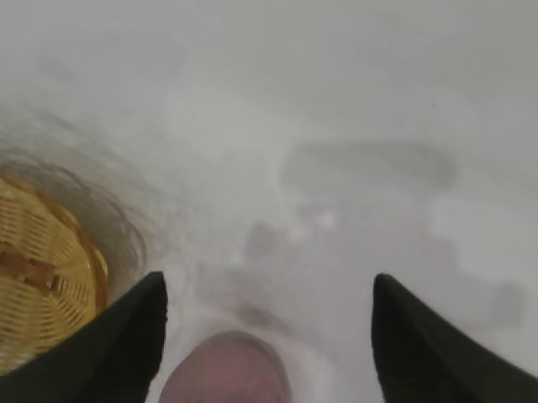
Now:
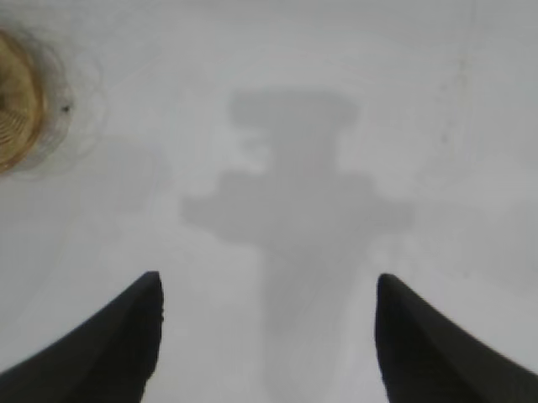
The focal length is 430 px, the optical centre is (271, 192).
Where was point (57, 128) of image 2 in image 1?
hidden
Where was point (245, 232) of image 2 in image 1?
out of view
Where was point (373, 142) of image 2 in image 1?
out of view
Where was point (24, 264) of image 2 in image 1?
out of view
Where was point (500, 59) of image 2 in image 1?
out of view
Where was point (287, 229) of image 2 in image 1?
out of view
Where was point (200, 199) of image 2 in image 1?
out of view
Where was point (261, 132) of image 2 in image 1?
out of view
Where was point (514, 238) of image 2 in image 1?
out of view
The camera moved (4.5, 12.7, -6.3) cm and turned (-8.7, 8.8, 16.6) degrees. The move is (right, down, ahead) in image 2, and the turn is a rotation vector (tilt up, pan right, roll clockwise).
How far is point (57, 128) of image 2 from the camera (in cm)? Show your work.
In image 1: hidden, so can't triangulate
Depth by eye ≈ 32.0 cm
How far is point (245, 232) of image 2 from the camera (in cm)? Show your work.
In image 1: out of view, so can't triangulate
Depth by eye ≈ 33.8 cm
